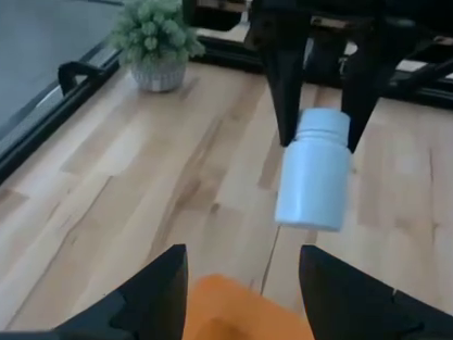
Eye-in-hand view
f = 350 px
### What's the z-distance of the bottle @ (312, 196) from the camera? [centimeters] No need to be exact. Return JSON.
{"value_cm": 20}

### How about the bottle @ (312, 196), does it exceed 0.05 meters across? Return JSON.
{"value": false}

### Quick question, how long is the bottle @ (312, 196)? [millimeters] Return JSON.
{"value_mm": 74}

